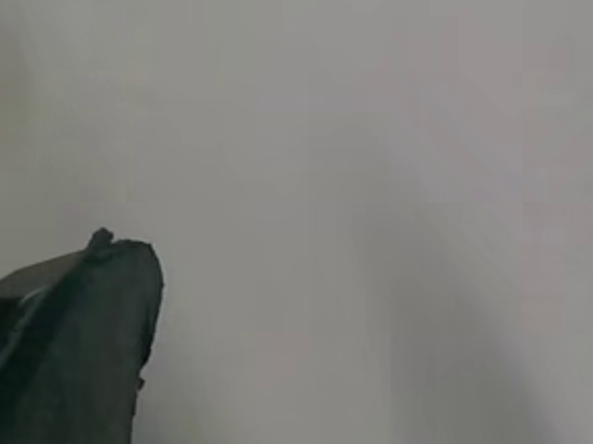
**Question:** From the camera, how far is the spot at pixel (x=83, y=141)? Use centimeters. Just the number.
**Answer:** 15.8

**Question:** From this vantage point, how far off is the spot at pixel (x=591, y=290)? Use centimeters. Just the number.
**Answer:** 14.9

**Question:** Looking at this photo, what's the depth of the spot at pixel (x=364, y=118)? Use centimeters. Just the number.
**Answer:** 16.1

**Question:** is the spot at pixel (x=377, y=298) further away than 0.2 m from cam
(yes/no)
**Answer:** no

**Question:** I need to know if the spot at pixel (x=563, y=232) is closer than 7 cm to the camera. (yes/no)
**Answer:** no

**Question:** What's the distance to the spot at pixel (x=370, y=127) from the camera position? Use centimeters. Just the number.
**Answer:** 16.0

